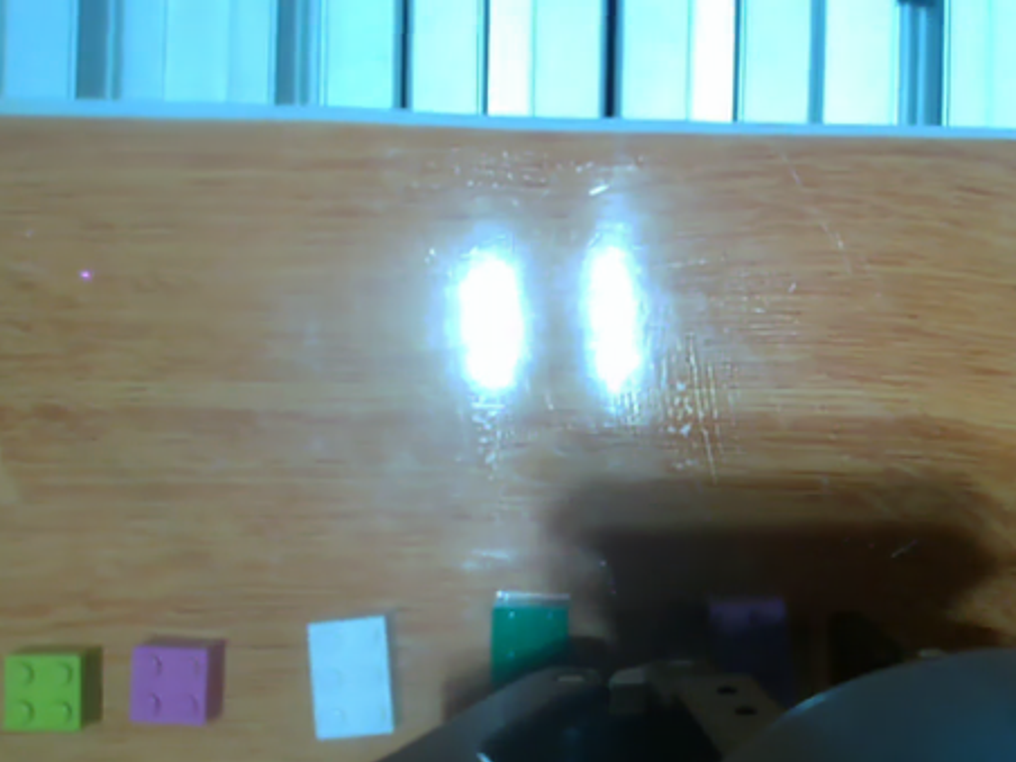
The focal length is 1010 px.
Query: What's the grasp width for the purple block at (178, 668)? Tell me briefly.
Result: Edge to edge, the purple block at (178, 668) spans 17 mm.
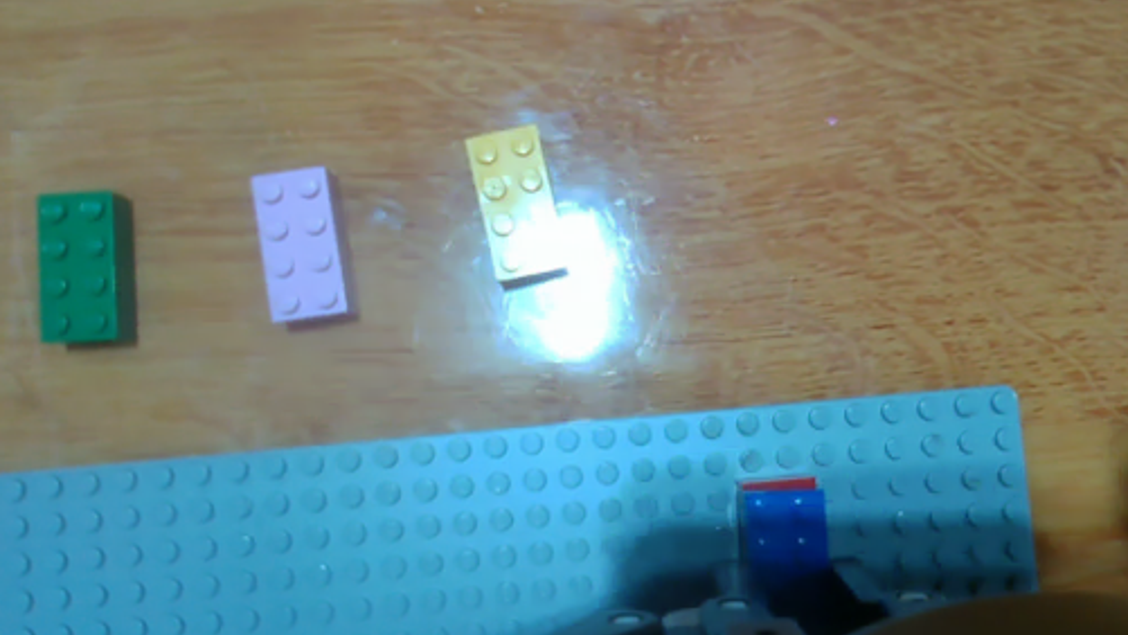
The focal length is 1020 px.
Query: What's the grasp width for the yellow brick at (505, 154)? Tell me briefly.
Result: Edge to edge, the yellow brick at (505, 154) spans 15 mm.
